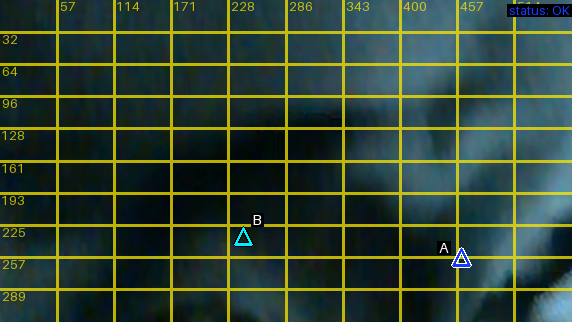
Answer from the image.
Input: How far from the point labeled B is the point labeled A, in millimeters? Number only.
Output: 40
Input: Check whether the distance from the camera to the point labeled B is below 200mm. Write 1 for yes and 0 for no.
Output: 1
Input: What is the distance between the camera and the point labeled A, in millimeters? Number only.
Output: 100
